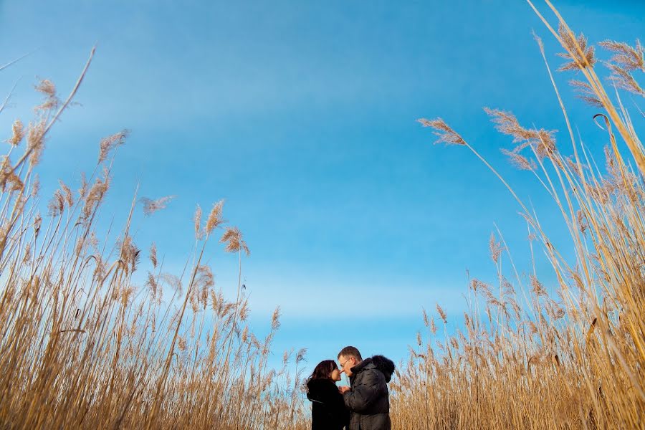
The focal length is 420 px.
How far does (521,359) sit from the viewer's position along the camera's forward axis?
4262 mm

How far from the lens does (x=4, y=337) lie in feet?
6.91

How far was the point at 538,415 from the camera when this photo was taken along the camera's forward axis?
3594mm

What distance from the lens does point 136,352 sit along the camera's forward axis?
3000mm

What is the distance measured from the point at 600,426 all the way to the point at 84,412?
8.64 feet

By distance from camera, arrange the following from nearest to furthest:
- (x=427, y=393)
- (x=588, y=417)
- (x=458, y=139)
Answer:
(x=458, y=139), (x=588, y=417), (x=427, y=393)

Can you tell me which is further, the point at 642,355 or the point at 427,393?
the point at 427,393

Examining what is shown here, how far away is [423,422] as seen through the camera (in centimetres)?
555

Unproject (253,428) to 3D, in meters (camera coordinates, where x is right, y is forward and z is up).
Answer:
(-0.85, 5.18, -2.64)

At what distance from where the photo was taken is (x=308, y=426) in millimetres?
7129

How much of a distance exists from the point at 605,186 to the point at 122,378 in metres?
3.14

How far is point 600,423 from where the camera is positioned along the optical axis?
2.07 metres

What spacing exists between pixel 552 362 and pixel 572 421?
0.58 m

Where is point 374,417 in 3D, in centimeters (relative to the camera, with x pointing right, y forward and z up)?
(48, 386, -186)

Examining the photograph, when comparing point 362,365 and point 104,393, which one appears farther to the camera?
point 362,365

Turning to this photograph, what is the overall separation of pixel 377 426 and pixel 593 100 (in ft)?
10.3

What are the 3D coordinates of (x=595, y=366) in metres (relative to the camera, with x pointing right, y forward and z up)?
(1.47, 2.26, -0.82)

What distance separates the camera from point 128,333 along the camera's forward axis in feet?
11.1

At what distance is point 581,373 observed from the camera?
2.82 m

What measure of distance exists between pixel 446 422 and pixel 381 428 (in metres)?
1.94

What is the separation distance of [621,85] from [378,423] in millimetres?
3230

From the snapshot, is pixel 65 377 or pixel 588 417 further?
pixel 588 417

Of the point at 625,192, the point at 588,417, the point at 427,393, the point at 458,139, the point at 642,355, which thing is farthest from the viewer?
the point at 427,393
